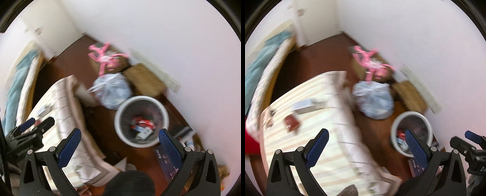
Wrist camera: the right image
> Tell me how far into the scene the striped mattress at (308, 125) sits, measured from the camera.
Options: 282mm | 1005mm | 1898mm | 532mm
282mm
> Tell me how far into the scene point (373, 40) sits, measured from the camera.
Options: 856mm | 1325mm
856mm
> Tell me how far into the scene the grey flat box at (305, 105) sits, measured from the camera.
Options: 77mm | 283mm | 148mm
283mm
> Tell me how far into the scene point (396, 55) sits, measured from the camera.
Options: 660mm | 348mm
660mm
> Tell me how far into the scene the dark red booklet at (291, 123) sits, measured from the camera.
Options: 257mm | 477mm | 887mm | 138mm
257mm
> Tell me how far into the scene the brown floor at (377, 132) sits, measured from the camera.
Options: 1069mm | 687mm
687mm
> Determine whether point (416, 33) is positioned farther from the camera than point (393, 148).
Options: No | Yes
No
